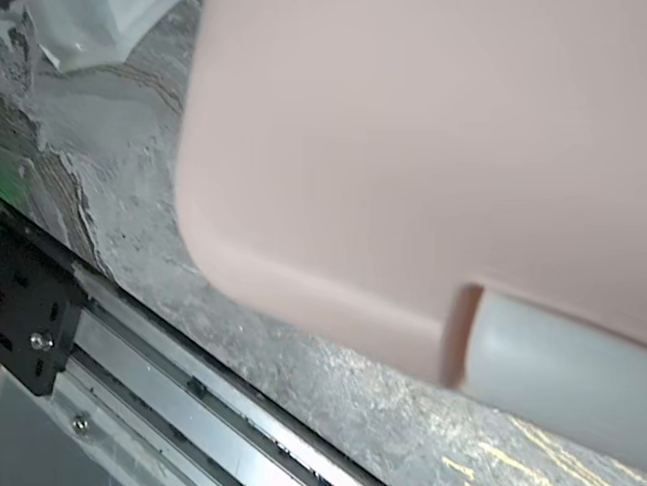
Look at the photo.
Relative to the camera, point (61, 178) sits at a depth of 40.3 centimetres.
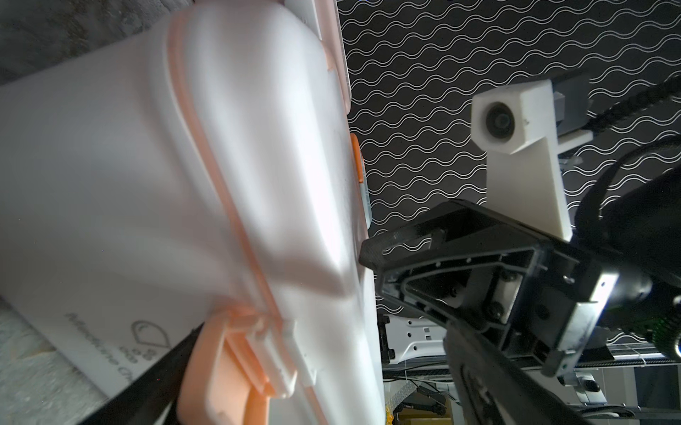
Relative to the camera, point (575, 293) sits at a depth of 12.5 centimetres.
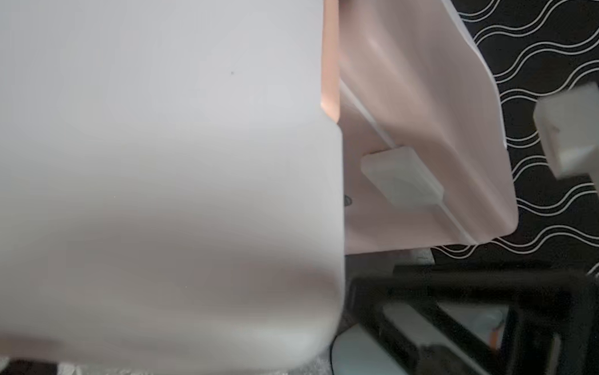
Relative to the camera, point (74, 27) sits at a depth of 7.1 centimetres.
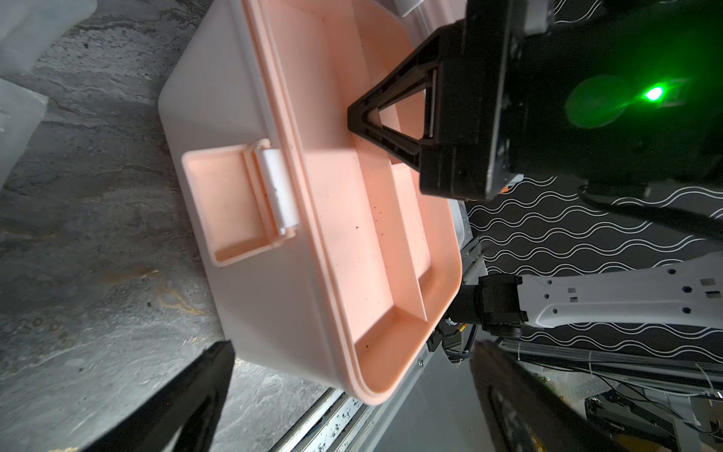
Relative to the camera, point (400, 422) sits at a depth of 33.7 centimetres.
